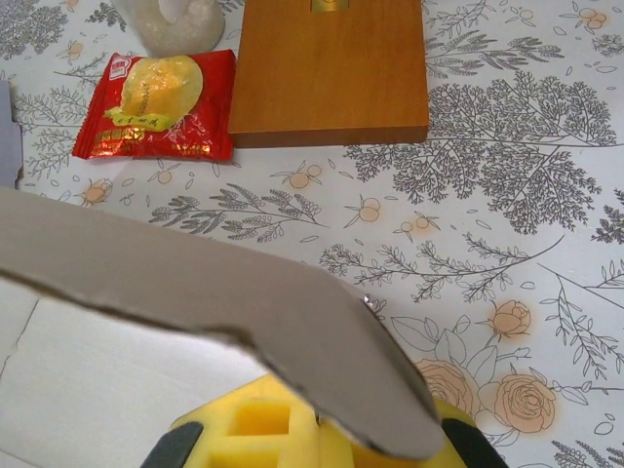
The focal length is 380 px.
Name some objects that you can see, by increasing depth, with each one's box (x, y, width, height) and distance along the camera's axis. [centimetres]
- brown wooden box: [229, 0, 200, 148], 23.3 cm
- red snack packet: [72, 51, 164, 110], 24.1 cm

